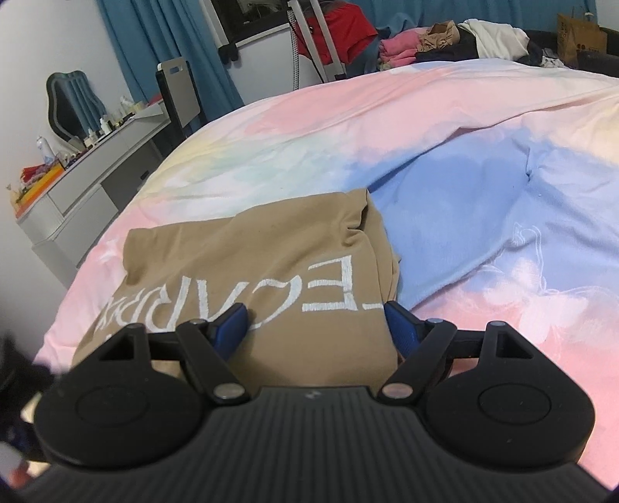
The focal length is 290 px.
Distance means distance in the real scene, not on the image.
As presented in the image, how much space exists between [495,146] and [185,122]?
131.8cm

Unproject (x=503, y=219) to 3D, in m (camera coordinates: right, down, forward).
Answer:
(0.143, -0.017, 0.183)

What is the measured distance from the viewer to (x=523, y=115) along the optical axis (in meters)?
0.271

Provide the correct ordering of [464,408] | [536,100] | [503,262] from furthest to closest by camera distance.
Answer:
[536,100] > [503,262] > [464,408]

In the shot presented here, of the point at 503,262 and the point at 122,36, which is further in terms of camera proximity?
the point at 122,36

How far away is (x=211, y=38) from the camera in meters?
1.254

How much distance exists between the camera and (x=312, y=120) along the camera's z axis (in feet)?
1.384

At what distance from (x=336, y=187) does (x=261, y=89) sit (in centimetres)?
154.7

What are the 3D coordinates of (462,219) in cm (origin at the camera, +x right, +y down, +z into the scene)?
(11.4, -1.8, 20.1)

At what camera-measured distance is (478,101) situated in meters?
0.300

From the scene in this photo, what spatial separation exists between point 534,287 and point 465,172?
134 millimetres

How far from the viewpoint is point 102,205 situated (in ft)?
3.184

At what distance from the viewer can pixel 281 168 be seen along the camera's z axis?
34.4cm

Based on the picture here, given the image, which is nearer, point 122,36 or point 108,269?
point 108,269

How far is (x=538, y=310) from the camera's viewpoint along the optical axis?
129 millimetres

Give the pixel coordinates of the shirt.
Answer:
(248, 267)

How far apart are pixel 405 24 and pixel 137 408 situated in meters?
1.555

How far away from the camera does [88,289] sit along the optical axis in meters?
0.315
